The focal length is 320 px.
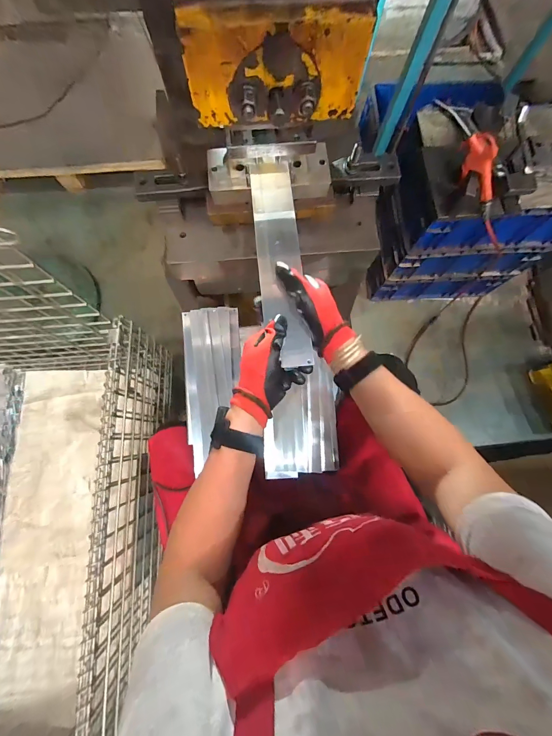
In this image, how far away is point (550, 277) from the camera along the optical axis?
1.150 m

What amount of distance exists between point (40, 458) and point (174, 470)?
0.585m

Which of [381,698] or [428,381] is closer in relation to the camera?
[381,698]

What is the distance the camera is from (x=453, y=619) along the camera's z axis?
22.0 cm

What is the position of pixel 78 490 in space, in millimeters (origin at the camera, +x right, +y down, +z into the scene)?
(-593, 367, 948)

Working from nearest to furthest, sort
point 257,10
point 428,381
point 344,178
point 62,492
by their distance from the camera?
point 257,10, point 344,178, point 62,492, point 428,381

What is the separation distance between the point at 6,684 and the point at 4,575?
0.254 meters

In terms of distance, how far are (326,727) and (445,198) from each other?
884mm

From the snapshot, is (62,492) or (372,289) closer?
(62,492)

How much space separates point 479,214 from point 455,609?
795mm

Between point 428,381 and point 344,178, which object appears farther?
point 428,381

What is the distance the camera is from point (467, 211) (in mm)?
719

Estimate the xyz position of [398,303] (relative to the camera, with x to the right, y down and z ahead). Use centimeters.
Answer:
(47.1, -24.9, 122.8)

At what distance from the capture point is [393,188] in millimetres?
945

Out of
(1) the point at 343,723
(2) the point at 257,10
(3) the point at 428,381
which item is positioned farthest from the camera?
(3) the point at 428,381

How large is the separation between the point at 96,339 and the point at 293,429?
0.589 meters

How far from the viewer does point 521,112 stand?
0.783m

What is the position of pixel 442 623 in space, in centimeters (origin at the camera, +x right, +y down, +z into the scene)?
(11.4, 17.4, 22.1)

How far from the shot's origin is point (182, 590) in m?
0.311

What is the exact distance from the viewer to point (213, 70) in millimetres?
286

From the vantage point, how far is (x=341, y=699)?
19.1 cm

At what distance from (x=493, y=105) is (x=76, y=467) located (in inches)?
58.25

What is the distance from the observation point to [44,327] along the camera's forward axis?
70.9 cm
